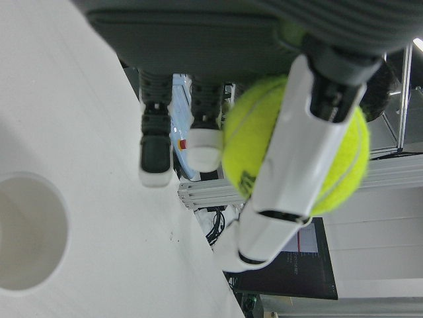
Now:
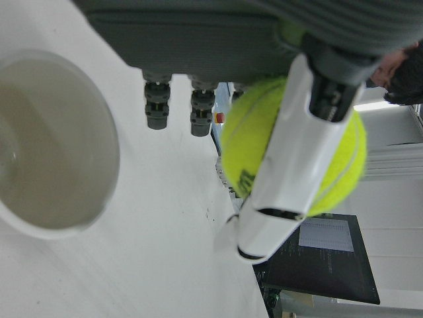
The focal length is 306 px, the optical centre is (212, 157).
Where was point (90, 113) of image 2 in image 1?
[47, 196]
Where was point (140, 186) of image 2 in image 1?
[102, 226]
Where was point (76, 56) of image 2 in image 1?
[38, 134]
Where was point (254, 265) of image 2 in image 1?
[227, 274]
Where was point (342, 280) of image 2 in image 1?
[306, 280]
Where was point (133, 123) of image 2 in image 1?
[93, 174]
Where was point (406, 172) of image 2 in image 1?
hidden
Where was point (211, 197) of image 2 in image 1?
[175, 220]
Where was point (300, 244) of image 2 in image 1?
hidden
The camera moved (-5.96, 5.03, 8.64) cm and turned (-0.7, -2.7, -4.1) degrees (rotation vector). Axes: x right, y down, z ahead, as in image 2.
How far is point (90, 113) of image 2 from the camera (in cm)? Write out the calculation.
Match in image 1: (47, 196)
Lens distortion: small
With the camera's turn undone = (47, 196) rotated by (0.7, 2.7, 4.1) degrees = (63, 180)
Parallax in y = 180 - 113 = 67 px
Pixels from centre = 180 - 157 = 23 px
Depth = (focal length · move down - pixels from centre · move ahead) / parallax = (306 · 5.03 - 23 · 8.64) / 67 = (1539.18 - 198.72) / 67 = 1340.46 / 67 = 20.0 cm
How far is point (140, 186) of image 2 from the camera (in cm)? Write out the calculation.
Match in image 1: (102, 226)
Lens distortion: small
With the camera's turn undone = (102, 226) rotated by (0.7, 2.7, 4.1) degrees = (114, 214)
Parallax in y = 214 - 186 = 28 px
Pixels from centre = 214 - 157 = 57 px
Depth = (focal length · move down - pixels from centre · move ahead) / parallax = (306 · 5.03 - 57 · 8.64) / 28 = (1539.18 - 492.48) / 28 = 1046.7 / 28 = 37.4 cm
